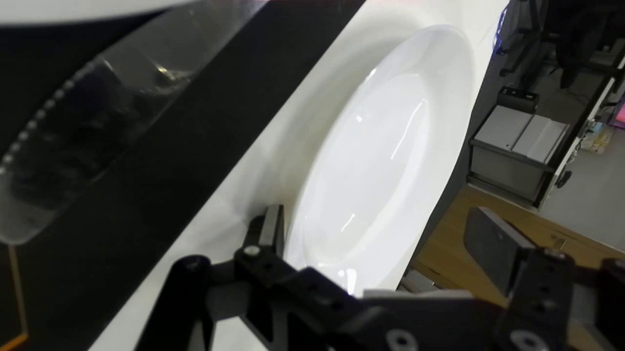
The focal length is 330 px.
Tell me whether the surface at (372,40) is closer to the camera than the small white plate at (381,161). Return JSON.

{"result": true}

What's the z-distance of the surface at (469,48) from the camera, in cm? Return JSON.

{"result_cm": 19.6}

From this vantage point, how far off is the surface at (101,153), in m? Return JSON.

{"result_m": 0.088}

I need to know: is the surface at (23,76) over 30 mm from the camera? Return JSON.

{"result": true}

